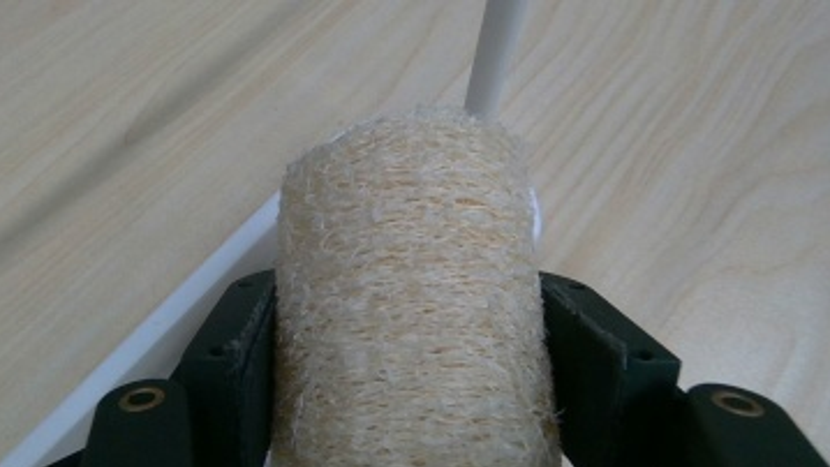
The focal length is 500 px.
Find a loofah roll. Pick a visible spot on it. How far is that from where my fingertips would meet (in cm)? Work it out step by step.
Where the fingertips would meet: at (403, 310), depth ~ 11.4 cm
Loofah roll: at (417, 456), depth ~ 5.6 cm
Ahead = object depth - fingertip depth = 5.6 - 11.4 = -5.8 cm
Right of the fingertips ~ -0.3 cm
Down from the fingertips ~ 1.2 cm
Distance = sqrt(ahead**2 + right**2 + down**2) = sqrt((-5.8)**2 + (-0.3)**2 + 1.2**2) = 5.9 cm
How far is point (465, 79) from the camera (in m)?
0.169
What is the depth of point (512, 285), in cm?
6.6
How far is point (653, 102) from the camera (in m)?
0.164
